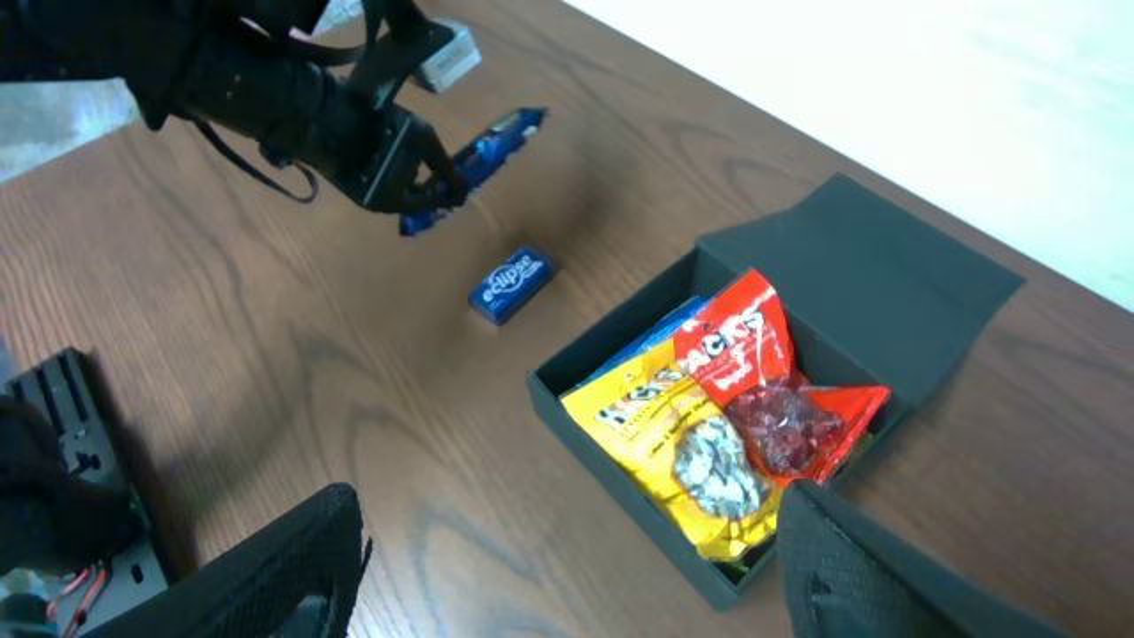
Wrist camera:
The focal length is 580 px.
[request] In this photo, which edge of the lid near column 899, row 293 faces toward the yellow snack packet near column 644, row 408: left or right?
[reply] left
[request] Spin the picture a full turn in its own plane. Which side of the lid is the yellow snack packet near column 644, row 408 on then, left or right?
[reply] left
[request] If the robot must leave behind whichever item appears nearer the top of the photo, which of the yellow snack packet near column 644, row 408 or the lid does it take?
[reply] the yellow snack packet
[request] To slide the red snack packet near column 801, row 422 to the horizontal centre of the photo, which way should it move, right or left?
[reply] left
